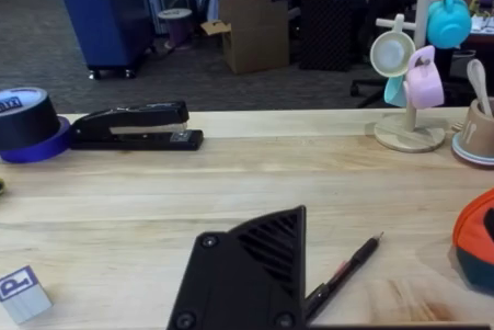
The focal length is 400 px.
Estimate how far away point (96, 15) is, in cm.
279.0
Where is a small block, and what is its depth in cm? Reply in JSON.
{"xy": [20, 294], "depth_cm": 33.0}
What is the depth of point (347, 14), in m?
2.906
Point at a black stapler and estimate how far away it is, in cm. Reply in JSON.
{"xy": [136, 127], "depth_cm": 55.2}
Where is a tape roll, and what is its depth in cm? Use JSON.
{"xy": [14, 120], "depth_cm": 50.9}
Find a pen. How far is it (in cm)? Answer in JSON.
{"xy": [343, 279], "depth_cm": 36.7}
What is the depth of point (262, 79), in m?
3.097
